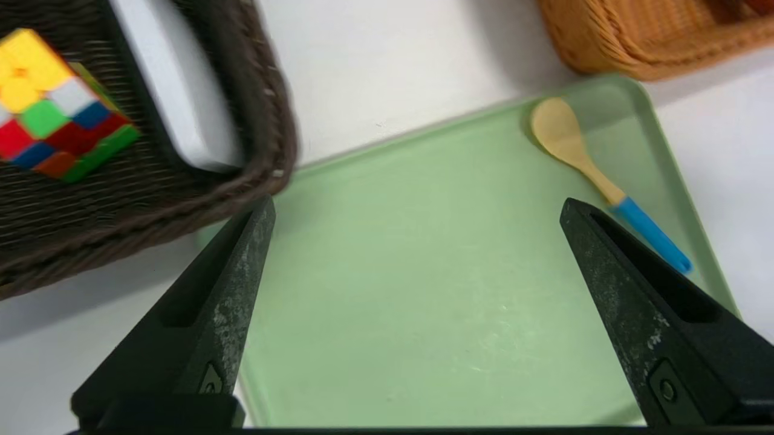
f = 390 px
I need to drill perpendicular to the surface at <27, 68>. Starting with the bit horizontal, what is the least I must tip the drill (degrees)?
88
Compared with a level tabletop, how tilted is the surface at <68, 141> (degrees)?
86
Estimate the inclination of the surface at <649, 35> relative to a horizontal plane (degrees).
4
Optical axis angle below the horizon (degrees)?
79
